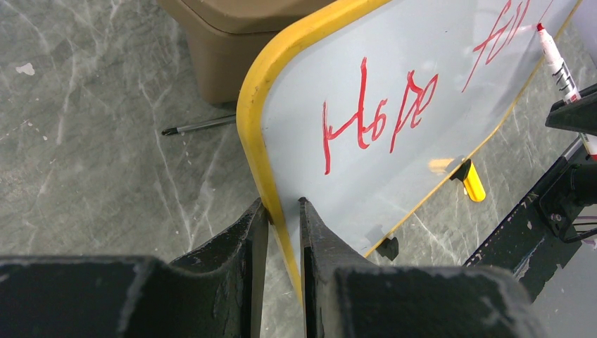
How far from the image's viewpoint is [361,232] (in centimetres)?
25.0

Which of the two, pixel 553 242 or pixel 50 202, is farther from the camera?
pixel 553 242

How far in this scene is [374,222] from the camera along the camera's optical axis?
26.1 centimetres

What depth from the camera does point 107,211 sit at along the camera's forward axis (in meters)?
0.27

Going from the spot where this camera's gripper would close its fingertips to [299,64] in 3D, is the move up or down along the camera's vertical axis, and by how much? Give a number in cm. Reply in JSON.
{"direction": "up", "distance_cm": 4.9}

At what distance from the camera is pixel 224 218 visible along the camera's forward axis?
11.87 inches

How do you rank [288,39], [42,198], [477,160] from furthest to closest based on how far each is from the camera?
[477,160] → [42,198] → [288,39]

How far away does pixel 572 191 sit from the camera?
0.48m

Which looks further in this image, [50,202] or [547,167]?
[547,167]

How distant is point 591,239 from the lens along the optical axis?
48.5cm

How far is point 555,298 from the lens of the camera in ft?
1.46

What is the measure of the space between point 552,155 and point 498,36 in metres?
0.43

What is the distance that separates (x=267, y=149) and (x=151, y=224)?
22.2 cm

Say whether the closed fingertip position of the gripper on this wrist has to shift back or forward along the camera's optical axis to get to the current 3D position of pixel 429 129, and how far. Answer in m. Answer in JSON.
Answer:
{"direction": "forward", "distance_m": 0.057}

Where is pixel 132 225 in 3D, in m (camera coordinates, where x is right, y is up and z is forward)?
(-0.150, -0.049, 0.272)

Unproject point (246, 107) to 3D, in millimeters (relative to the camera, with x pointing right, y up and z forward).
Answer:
(-14, 18, 87)

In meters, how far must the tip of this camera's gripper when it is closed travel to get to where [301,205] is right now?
0.02

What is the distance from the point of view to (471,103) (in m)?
0.24

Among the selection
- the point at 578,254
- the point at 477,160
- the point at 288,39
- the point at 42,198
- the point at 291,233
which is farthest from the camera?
the point at 578,254

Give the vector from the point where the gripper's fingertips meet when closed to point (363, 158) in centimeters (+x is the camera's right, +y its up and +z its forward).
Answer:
(4.1, 2.4, 1.1)

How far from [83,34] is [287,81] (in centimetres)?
29.1

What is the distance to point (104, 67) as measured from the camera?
0.28 metres

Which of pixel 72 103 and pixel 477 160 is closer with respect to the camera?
pixel 72 103

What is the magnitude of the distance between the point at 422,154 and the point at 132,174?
0.25 m

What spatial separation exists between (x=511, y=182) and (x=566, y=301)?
0.649ft

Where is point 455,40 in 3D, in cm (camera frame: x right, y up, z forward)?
(7.8, 6.5, 14.9)

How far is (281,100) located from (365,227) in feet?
0.60
